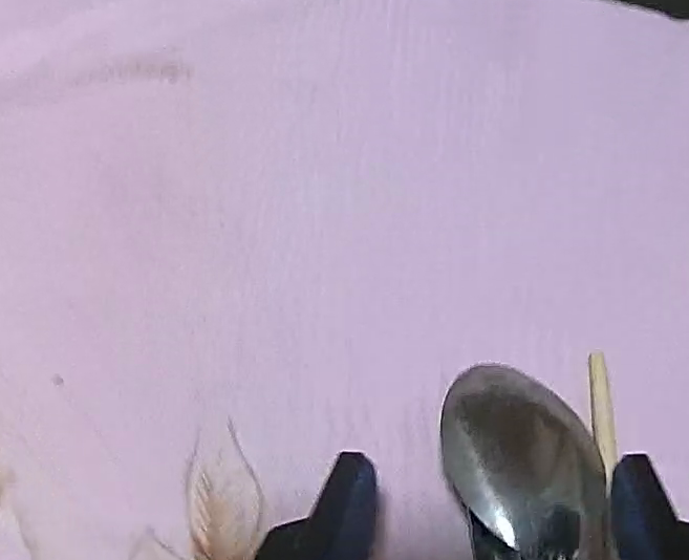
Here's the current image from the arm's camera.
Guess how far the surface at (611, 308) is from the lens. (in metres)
Approximately 0.172 m.
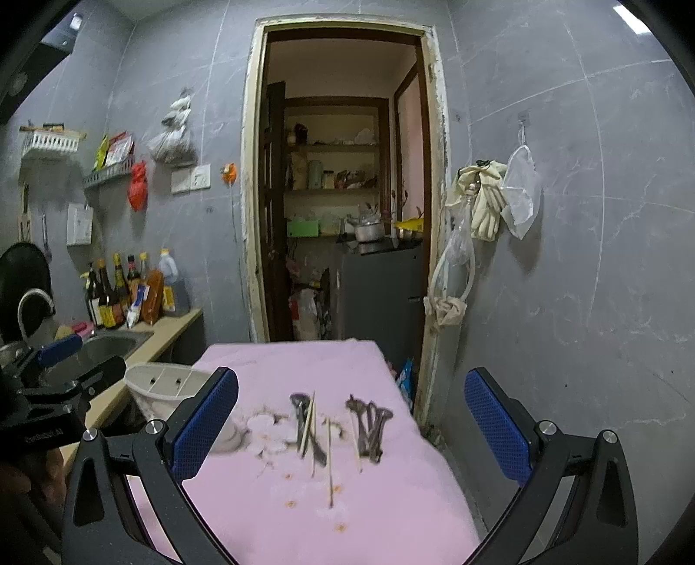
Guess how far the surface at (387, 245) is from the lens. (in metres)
Approximately 1.462 m.
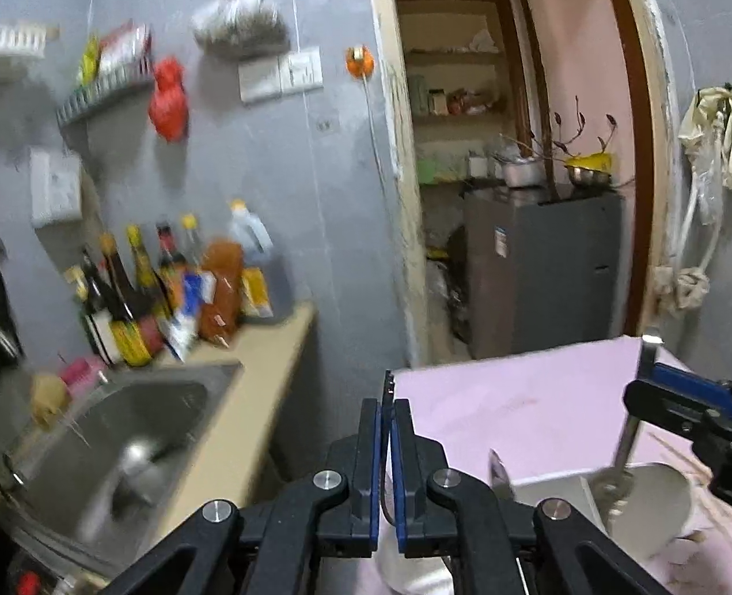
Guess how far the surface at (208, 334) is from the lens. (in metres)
Approximately 0.647 m.
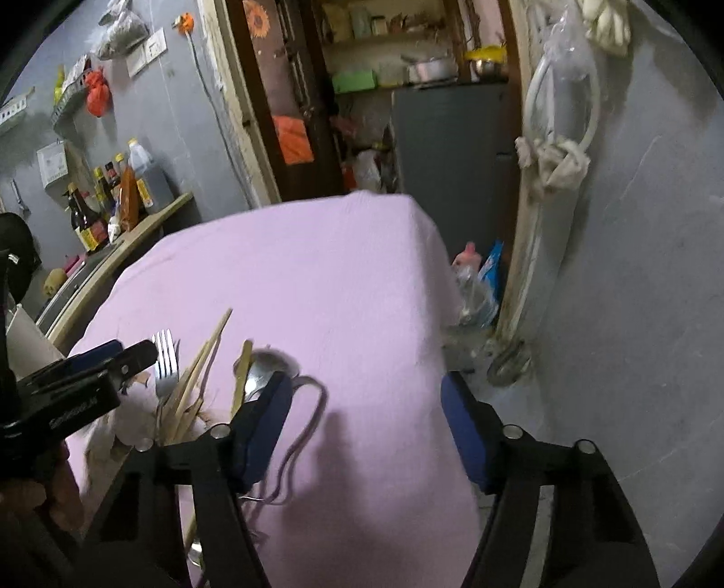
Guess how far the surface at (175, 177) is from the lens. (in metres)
Approximately 0.630 m.
